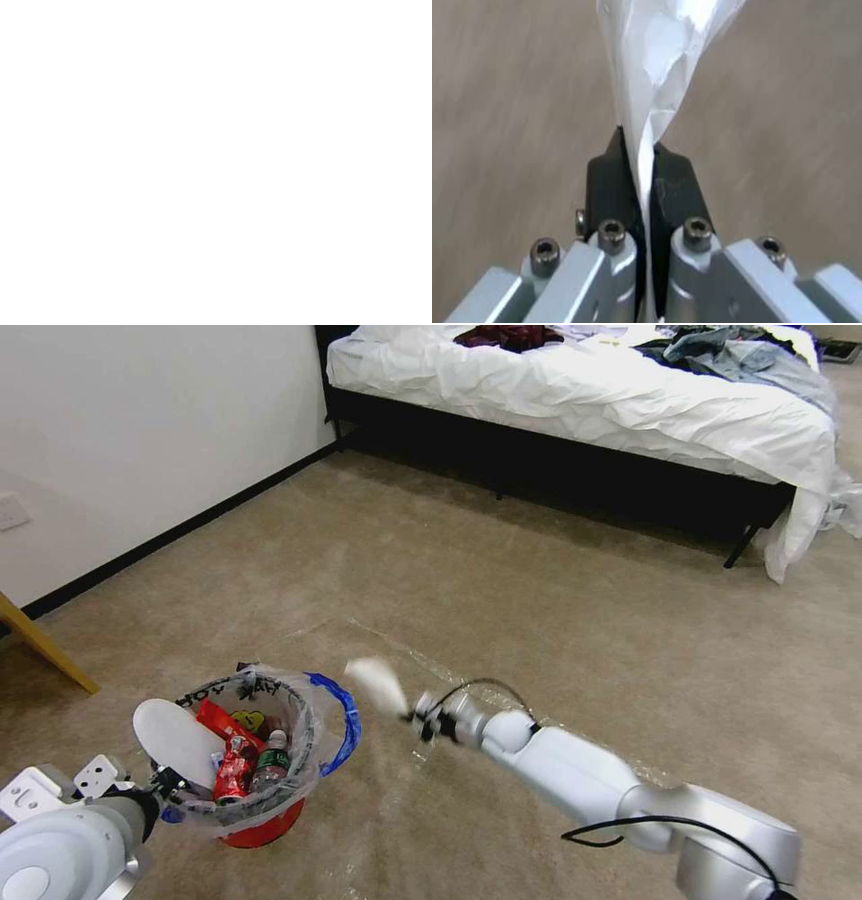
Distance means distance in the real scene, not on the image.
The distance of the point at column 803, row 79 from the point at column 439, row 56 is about 63.1cm.
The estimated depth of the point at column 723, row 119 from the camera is 54.4cm.
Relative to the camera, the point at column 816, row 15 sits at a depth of 79.9cm.
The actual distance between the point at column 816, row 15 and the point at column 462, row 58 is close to 74.4cm.
